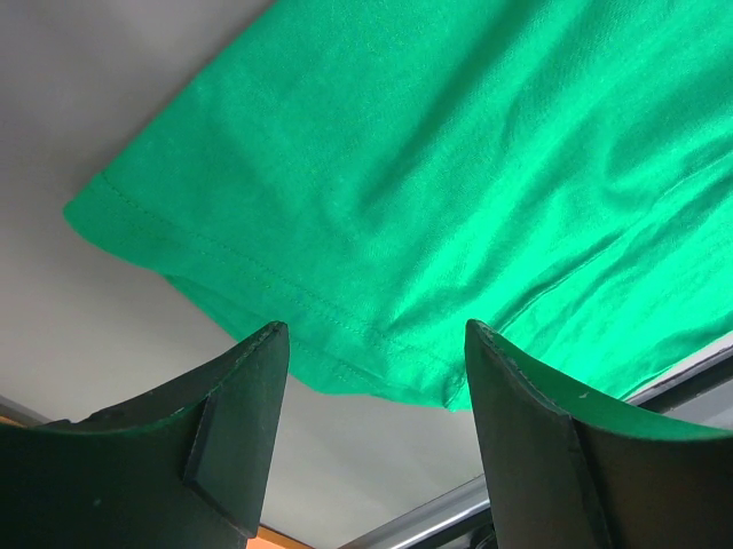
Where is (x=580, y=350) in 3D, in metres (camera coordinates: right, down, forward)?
(0.119, 0.043, 0.254)

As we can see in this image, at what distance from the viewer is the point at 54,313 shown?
0.593 ft

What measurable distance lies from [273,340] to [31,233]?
106 mm

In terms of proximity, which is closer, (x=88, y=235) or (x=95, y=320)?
(x=88, y=235)

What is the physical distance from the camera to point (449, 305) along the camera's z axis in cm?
20.8

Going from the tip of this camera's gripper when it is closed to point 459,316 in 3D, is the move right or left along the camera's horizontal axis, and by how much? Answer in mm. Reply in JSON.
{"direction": "right", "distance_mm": 41}

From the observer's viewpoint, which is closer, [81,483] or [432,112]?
[81,483]

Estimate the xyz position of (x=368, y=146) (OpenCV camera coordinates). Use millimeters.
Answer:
(-1, -46, 161)

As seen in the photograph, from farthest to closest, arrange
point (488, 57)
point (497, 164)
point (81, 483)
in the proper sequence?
point (497, 164) > point (488, 57) > point (81, 483)

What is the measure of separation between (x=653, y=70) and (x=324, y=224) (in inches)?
5.31

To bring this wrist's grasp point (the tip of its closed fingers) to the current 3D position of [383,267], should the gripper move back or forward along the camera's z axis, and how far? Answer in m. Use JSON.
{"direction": "forward", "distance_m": 0.040}

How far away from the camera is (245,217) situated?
0.167 metres

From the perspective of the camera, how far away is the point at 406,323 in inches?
8.14

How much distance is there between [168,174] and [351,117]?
65mm

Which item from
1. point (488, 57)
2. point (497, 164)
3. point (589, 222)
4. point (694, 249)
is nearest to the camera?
point (488, 57)

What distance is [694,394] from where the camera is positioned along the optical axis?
1.071ft

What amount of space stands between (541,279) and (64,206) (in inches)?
7.90

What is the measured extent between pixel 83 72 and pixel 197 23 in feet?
0.125

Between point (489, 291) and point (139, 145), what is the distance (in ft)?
0.509

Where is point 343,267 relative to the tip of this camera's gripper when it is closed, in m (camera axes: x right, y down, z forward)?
(-0.013, -0.023, 0.037)

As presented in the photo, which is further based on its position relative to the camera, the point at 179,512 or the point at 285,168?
the point at 285,168

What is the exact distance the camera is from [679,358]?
27.5 cm

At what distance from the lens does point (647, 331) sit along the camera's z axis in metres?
0.260

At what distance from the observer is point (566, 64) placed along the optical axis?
15.0 centimetres

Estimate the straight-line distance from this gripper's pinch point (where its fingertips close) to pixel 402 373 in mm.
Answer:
79

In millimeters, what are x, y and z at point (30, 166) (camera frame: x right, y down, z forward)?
(-113, -36, 147)

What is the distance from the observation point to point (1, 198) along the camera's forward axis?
0.495 ft
